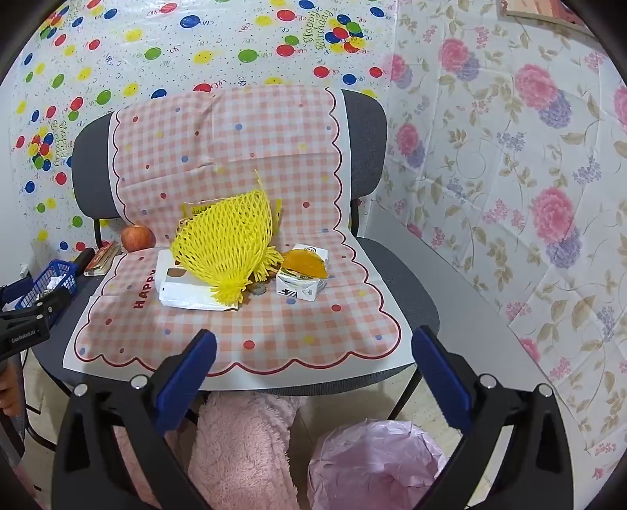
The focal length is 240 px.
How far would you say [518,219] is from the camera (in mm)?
372

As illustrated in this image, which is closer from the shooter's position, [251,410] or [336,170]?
[251,410]

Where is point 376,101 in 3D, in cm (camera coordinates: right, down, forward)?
(15.3, -39.7, 47.3)

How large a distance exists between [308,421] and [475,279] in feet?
2.040

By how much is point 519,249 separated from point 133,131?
906mm

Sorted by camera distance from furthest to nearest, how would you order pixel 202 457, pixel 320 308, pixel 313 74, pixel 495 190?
pixel 313 74 > pixel 495 190 > pixel 320 308 > pixel 202 457

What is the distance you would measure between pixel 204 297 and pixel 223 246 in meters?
0.081

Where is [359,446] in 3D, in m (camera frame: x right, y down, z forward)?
(0.095, 0.369, 0.384)

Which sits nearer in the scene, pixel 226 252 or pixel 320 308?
pixel 226 252

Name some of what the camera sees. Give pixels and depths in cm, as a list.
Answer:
- pink bag [372,463]: 36.9 cm
- orange peel [304,265]: 40.9 cm
- small drink box [302,285]: 37.4 cm

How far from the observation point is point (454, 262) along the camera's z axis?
57.8cm

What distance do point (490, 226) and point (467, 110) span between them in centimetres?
29.7

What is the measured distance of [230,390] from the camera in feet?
0.885

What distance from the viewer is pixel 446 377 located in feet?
0.239

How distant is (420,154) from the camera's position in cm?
61.6

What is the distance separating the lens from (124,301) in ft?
1.108

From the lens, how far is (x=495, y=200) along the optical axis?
0.421m

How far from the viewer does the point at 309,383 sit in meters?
0.286
